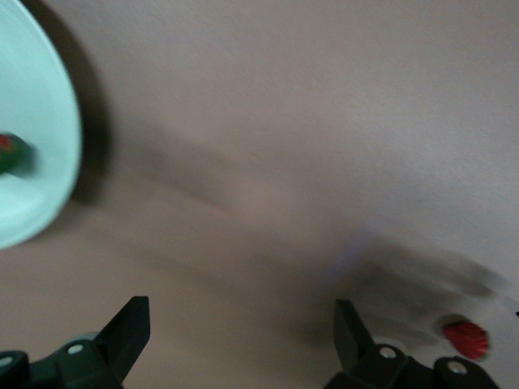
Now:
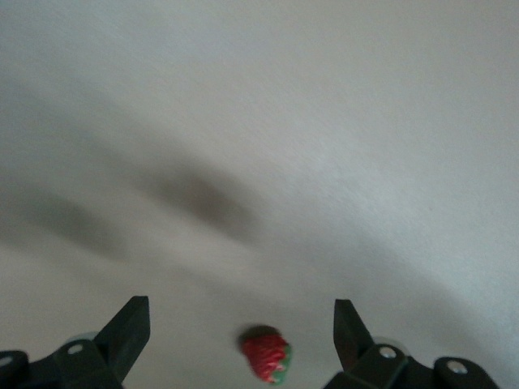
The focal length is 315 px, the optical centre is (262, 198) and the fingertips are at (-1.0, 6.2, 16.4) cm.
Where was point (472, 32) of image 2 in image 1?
out of view
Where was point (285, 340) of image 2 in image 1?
[485, 331]
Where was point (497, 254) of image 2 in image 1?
out of view
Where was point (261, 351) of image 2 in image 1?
[467, 340]
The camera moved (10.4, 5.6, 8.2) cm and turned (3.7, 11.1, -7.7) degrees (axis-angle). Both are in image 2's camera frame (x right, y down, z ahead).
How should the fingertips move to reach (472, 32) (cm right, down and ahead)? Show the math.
Same point in image 1: out of view, so can't triangulate
Depth ~ 19.3 cm
Right of the camera = (x - centre x) * depth / focal length = (472 - 262) * 19.3 / 315 = 12.9 cm
Down from the camera = (y - centre y) * depth / focal length = (32 - 198) * 19.3 / 315 = -10.2 cm
From the fingertips = (right, down, depth) - fingertips = (12.9, -10.2, 19.3) - (-1.0, 6.2, 16.4) = (13.9, -16.4, 2.9) cm
If I closed now, would that point be between the fingertips? no
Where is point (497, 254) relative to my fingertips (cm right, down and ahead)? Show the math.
Same point in image 1: out of view, so can't triangulate
Depth ~ 25.1 cm
Right of the camera ~ 19.0 cm
Down from the camera ~ 4.5 cm
From the fingertips = (right, down, depth) - fingertips = (19.0, 4.5, 25.1) - (-1.0, 6.2, 16.4) = (20.0, -1.7, 8.7) cm
If I closed now, would that point be between the fingertips? no
